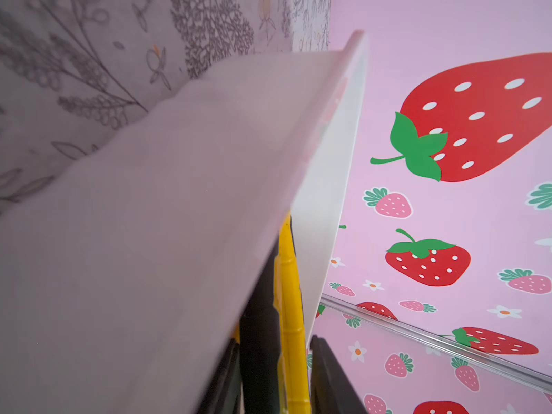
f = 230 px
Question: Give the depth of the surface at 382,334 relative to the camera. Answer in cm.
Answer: approximately 80.1 cm

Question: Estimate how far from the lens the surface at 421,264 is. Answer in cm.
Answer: approximately 54.4 cm

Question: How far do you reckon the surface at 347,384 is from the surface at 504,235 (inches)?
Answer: approximately 20.5 in

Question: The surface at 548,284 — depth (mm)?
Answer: approximately 449 mm

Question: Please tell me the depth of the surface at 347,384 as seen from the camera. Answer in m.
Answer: approximately 0.066 m

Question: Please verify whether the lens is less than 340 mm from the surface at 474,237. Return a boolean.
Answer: false

